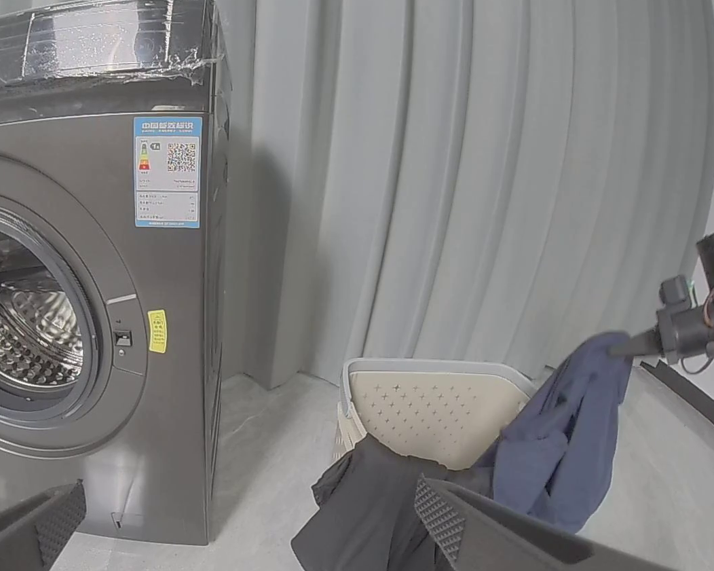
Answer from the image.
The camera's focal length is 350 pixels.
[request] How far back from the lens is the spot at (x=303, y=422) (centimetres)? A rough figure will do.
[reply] around 97 centimetres
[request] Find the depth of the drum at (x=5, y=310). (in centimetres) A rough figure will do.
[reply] around 50 centimetres
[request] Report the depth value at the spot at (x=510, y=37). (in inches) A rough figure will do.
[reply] around 36 inches
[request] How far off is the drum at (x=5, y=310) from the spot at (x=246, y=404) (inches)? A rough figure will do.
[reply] around 28 inches
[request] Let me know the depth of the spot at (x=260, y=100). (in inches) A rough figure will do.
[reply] around 33 inches
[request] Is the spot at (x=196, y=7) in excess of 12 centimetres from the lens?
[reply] yes
